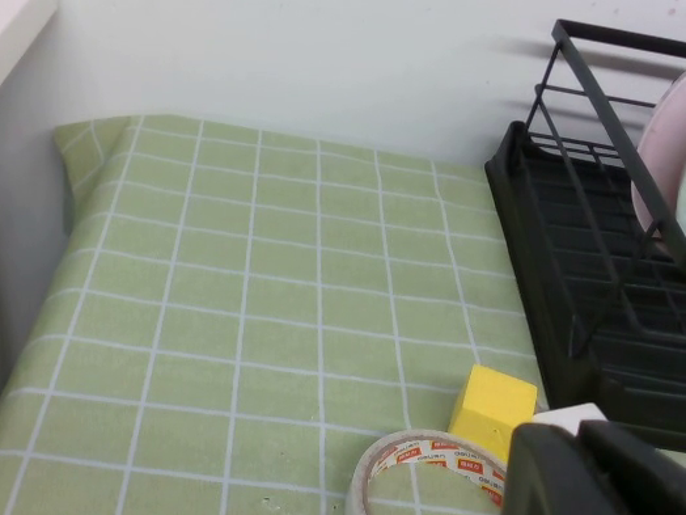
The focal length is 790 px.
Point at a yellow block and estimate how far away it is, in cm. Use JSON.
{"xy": [495, 401], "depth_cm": 42.1}
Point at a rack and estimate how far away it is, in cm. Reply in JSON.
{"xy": [545, 191], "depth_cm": 64.6}
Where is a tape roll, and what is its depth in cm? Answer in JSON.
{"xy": [460, 456], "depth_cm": 42.1}
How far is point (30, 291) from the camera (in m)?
0.854
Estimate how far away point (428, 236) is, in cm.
59.5
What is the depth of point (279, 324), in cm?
49.5
